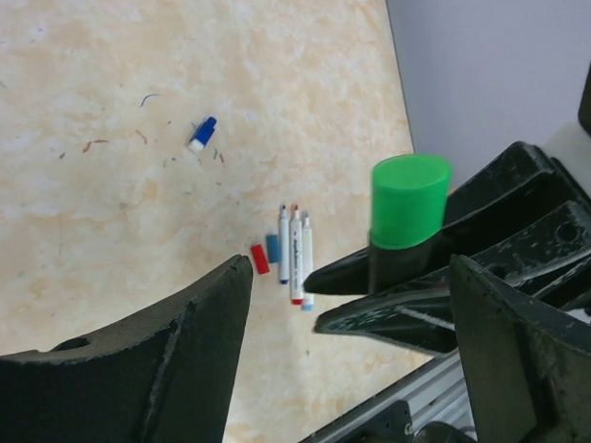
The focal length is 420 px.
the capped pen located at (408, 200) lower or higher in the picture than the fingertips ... higher
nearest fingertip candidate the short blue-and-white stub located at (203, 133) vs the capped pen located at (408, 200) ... the capped pen
